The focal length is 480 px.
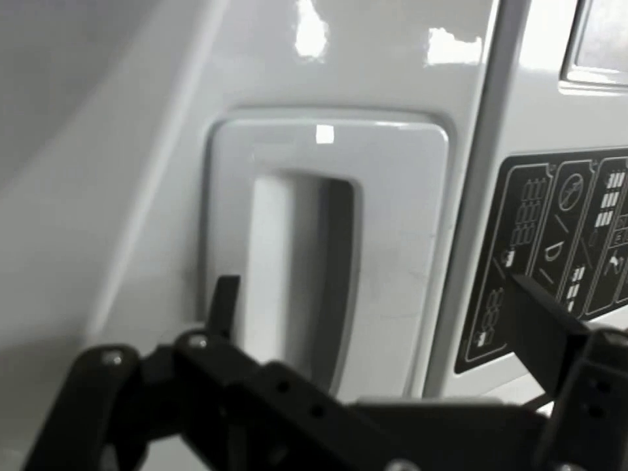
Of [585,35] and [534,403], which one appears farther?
[534,403]

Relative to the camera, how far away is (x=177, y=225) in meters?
0.151

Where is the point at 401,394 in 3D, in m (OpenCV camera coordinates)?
(0.040, 0.074, 0.229)

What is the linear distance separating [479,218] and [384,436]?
151 millimetres

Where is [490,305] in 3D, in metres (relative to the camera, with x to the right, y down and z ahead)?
(0.084, 0.034, 0.238)

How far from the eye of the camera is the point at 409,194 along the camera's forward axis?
7.35 inches

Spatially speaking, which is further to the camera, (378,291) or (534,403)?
(534,403)

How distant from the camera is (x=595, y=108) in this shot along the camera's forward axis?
23.1 cm

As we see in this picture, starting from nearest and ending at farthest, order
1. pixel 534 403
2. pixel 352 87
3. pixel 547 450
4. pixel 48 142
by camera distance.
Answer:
pixel 547 450 → pixel 48 142 → pixel 352 87 → pixel 534 403

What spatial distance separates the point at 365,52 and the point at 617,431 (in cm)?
12.6

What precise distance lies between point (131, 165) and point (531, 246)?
7.80 inches

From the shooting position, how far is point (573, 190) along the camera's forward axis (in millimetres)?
245

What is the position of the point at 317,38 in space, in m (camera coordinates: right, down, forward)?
(0.001, -0.062, 0.153)

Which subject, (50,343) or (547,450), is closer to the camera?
(547,450)

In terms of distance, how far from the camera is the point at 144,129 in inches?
4.25

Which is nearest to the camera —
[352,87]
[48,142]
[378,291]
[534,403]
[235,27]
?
[48,142]

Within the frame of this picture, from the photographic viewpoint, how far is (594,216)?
268 mm

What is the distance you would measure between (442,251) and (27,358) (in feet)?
0.522

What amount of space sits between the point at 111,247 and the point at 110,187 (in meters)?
0.015

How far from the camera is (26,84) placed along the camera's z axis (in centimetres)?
9.6

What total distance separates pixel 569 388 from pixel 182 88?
0.332 ft

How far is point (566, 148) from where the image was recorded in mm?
229

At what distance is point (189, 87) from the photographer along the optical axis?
110 millimetres
